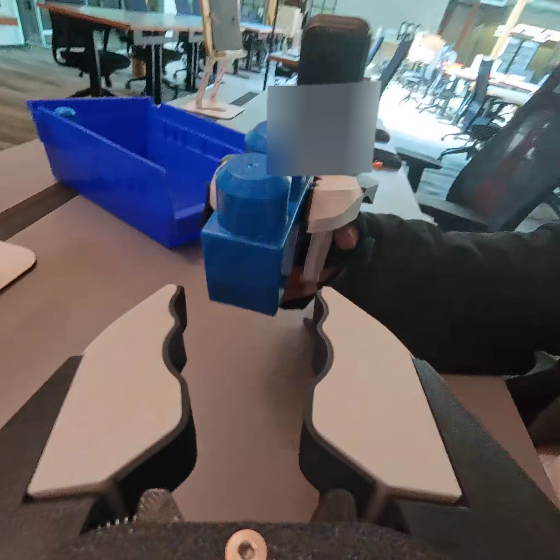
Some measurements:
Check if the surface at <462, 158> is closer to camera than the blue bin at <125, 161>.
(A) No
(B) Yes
A

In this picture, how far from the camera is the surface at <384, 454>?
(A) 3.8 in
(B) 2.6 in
B

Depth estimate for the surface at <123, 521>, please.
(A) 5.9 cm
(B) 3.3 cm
A

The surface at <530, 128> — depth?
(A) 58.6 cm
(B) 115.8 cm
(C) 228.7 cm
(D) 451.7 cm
B

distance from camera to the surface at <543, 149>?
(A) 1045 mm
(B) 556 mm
A

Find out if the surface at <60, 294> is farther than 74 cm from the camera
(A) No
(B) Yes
A

